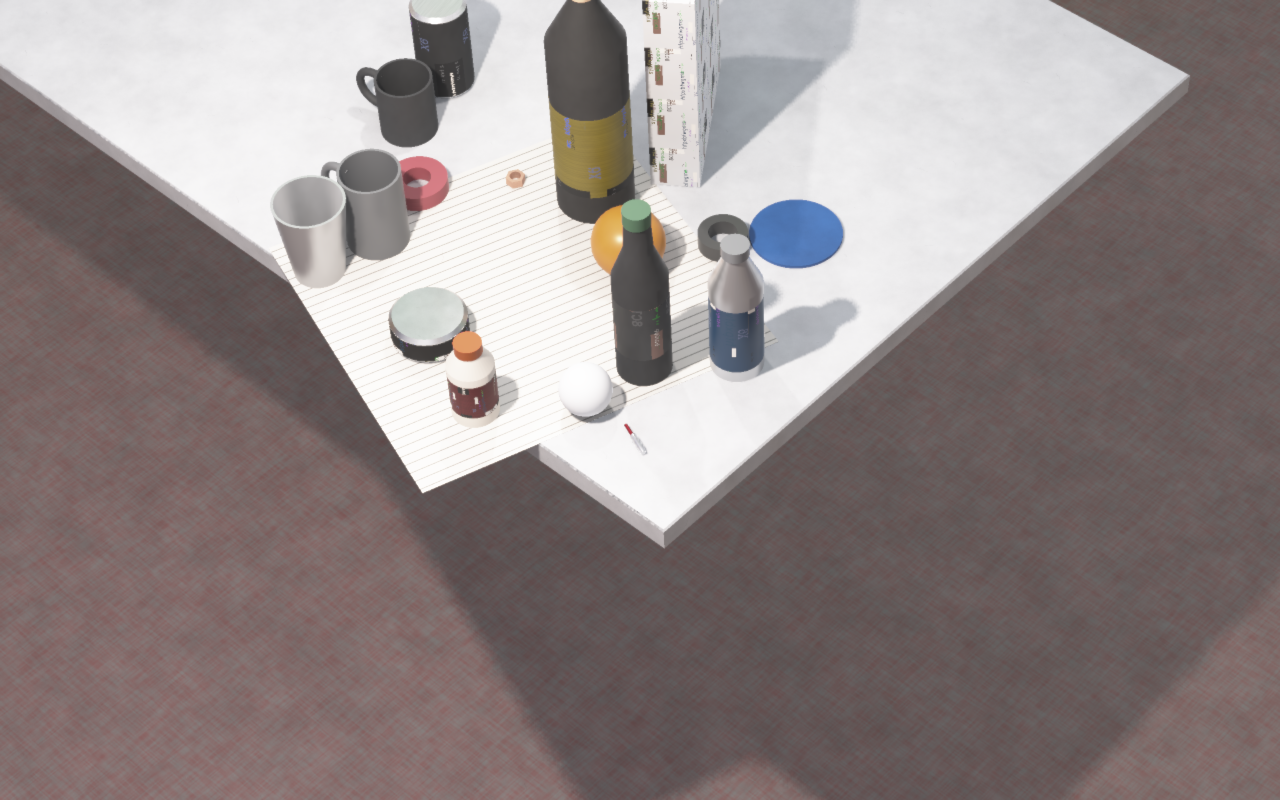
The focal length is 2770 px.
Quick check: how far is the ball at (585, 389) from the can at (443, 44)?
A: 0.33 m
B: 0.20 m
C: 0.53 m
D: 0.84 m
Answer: C
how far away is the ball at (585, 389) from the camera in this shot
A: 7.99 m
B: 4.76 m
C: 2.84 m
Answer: C
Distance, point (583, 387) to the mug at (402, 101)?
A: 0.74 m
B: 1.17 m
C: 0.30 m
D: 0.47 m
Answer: D
